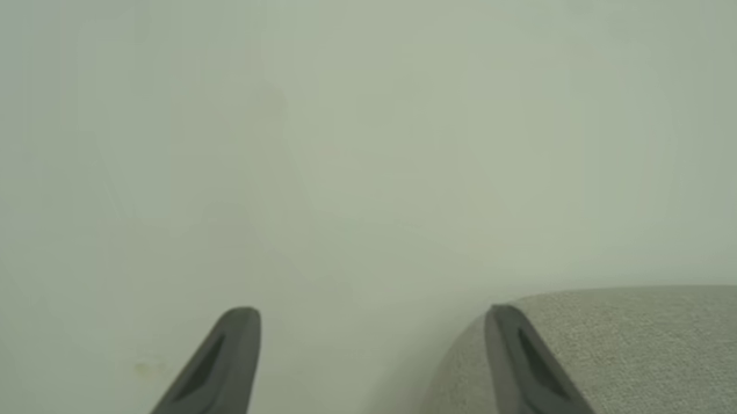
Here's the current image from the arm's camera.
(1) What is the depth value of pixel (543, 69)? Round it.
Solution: ~16 inches
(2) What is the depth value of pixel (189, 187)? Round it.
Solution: ~17 inches
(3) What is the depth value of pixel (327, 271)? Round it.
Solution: ~18 inches
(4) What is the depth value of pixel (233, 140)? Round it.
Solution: ~17 inches
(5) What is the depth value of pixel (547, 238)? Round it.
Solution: ~18 inches
